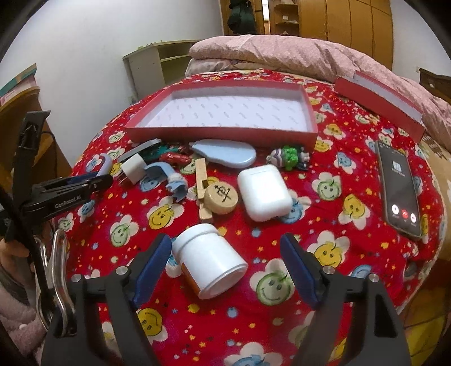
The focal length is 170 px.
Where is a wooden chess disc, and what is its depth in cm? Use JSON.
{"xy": [221, 197], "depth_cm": 15.3}
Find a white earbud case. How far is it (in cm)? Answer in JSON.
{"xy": [263, 191], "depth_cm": 15.0}
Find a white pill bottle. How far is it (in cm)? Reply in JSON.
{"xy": [210, 260], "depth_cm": 10.0}
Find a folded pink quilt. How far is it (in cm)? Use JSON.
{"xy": [282, 56], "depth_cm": 57.8}
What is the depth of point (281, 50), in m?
0.582
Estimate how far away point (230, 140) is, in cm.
20.6
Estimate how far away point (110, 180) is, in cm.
20.4
